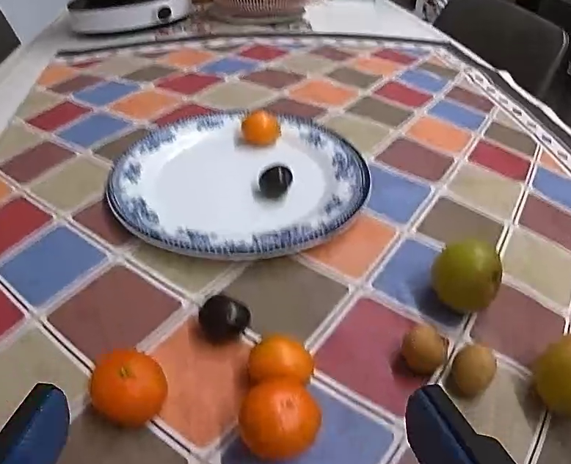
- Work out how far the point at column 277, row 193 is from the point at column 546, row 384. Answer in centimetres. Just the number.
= 23.8
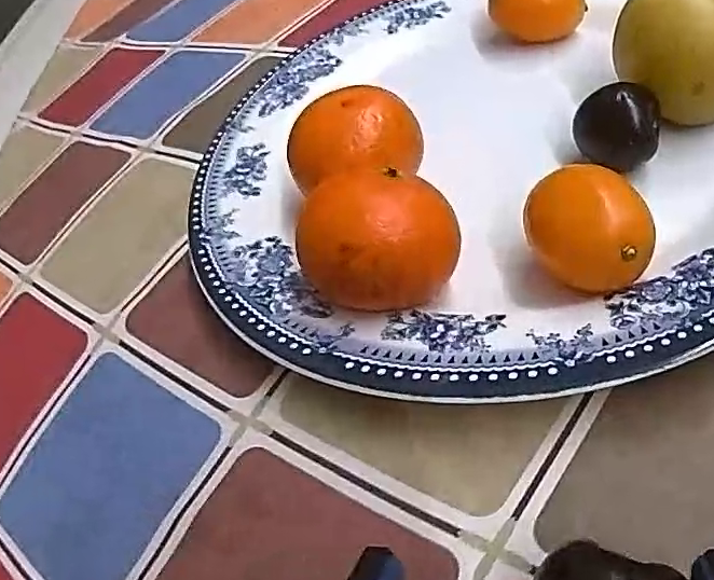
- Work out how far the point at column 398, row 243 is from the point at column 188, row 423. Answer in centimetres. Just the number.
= 7.8
